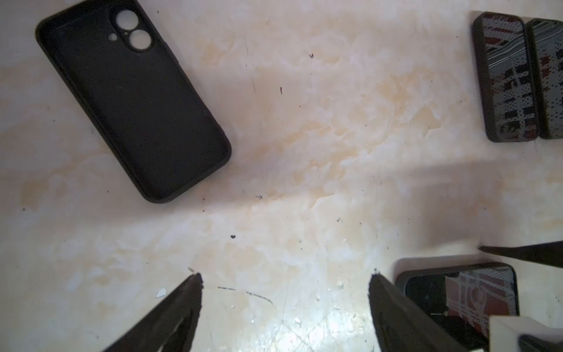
From where this photo was taken, how far away is the spot at pixel [51, 136] in centimetres?
Approx. 14.4 cm.
Which is closer to where the photo was taken from, the spot at pixel [516, 294] or the spot at pixel [53, 310]?
The spot at pixel [53, 310].
Along the viewing direction, how far away is the spot at pixel [224, 48] in centimetres?
Approx. 17.8 cm.
Estimate the distance from the camera to the spot at pixel [431, 28]. In centimetres, please.
Approx. 23.5 cm.
For this image, determine the depth of the spot at pixel [99, 285]. In centimetres, please.
Approx. 14.2 cm.
